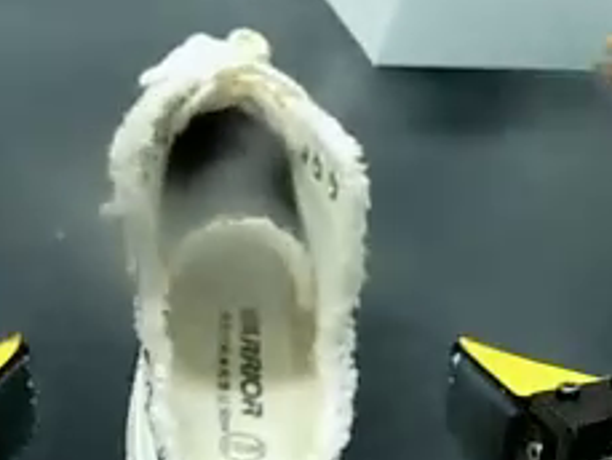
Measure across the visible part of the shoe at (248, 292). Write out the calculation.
Real span ~ 7.6 cm
Endpoints: (132, 284), (358, 300)
Apparent span = sqrt((358 - 132)**2 + (300 - 284)**2) = 227 px
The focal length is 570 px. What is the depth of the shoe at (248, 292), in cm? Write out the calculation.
Depth = focal length * real span / apparent span = 570 * 7.6 / 227 = 19.1 cm
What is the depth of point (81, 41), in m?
0.385
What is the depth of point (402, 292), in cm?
28.0
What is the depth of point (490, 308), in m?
0.280
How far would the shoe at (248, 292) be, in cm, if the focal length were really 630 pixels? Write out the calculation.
Depth = focal length * real span / apparent span = 630 * 7.6 / 227 = 21.1 cm
